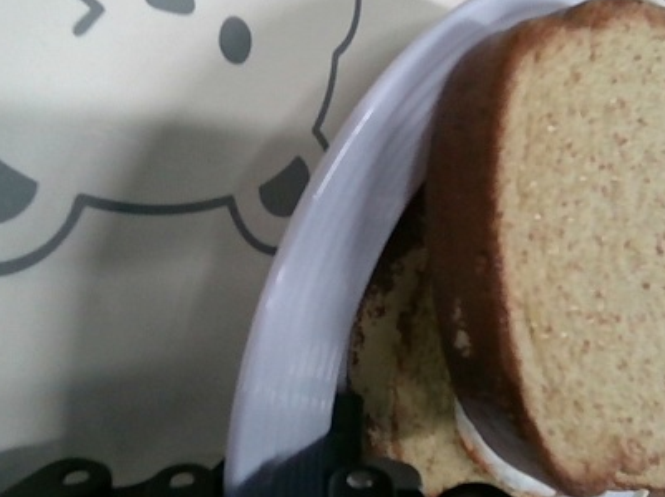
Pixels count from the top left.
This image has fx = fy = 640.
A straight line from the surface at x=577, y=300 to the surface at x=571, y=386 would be 0.7 inches long.
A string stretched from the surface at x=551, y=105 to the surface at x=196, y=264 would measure 3.4 inches.
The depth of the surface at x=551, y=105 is 5.0 inches.
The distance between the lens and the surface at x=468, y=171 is 4.9 inches.
